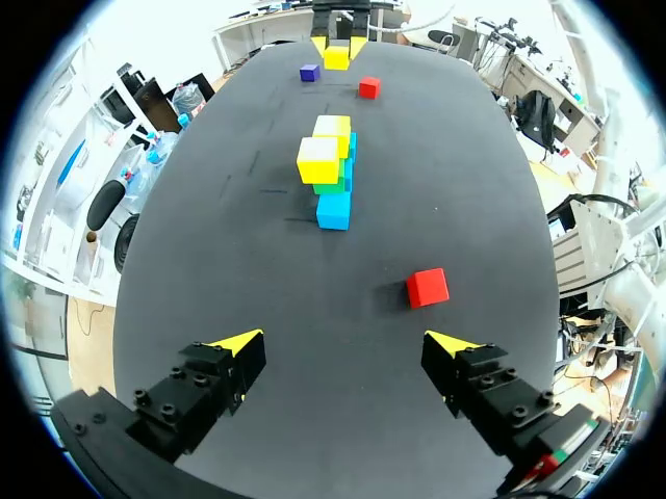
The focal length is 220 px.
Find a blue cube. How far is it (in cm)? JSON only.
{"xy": [334, 208], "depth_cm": 20.8}
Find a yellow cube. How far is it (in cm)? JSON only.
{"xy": [317, 160], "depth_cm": 15.7}
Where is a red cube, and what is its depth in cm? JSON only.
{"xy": [427, 286], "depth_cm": 18.6}
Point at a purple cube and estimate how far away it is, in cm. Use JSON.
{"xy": [310, 72], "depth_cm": 31.5}
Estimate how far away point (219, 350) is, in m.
0.068
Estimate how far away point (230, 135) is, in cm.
29.2
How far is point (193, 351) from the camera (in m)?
0.063
